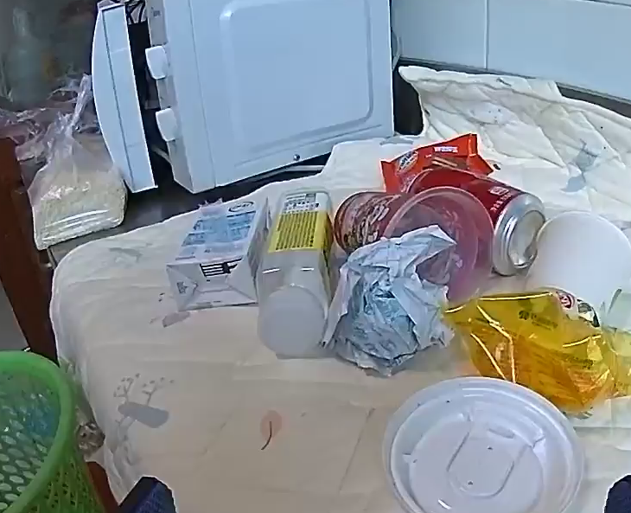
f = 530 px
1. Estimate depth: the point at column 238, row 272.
379 mm
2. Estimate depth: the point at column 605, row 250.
306 mm
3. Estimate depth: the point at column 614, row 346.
249 mm
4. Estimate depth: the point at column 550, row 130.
529 mm
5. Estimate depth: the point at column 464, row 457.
238 mm
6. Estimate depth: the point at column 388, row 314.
280 mm
